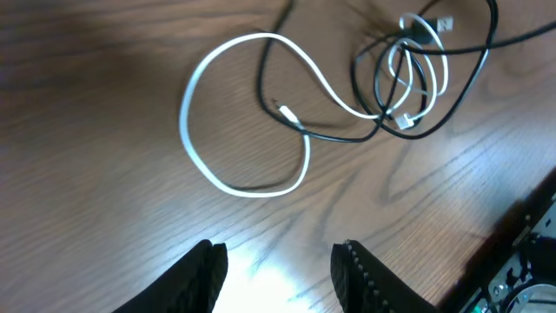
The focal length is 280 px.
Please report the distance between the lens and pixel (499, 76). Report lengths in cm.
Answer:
That's 42cm.
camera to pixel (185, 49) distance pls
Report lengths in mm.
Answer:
Roughly 238mm from the viewpoint.
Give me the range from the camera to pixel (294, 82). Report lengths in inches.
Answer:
Looks like 11in.
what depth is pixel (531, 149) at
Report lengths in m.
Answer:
Roughly 0.44m from the viewpoint.
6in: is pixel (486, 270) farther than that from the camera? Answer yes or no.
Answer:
Yes.
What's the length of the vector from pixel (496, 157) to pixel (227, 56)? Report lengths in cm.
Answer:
Around 40cm, point to point.
